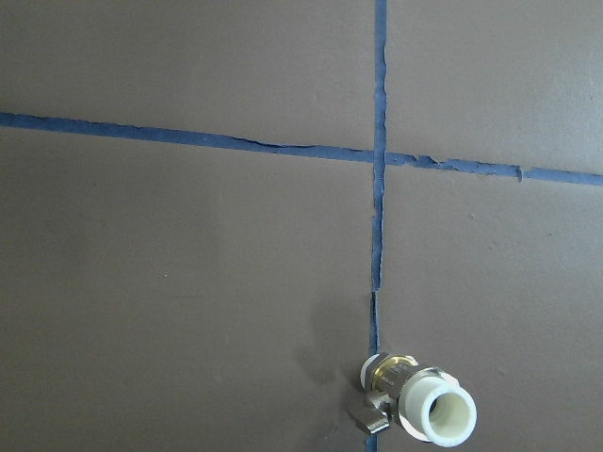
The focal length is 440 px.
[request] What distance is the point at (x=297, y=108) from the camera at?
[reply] 13.3 inches
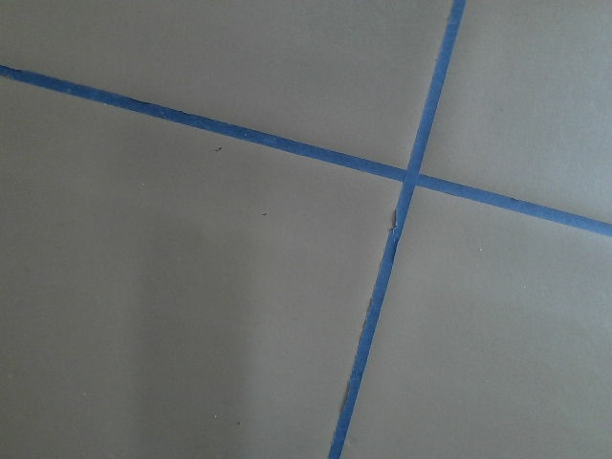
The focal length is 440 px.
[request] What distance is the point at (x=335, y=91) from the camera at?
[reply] 14.3 inches
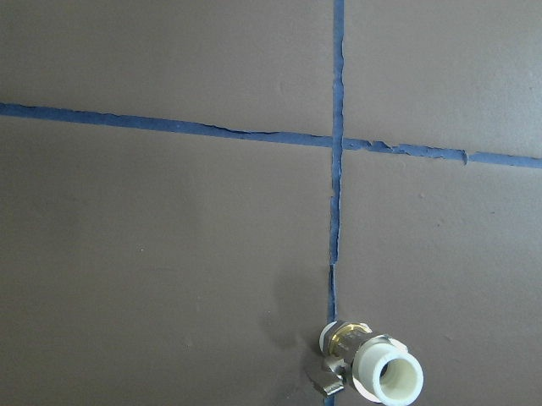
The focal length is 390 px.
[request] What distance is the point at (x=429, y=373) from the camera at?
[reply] 13.3 inches
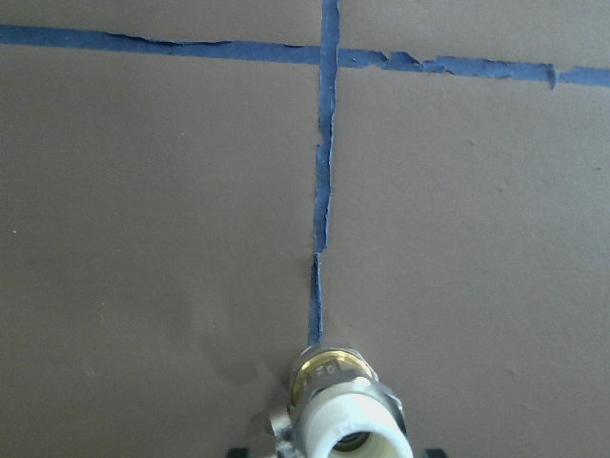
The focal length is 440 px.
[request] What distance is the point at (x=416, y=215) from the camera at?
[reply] 9.5 inches
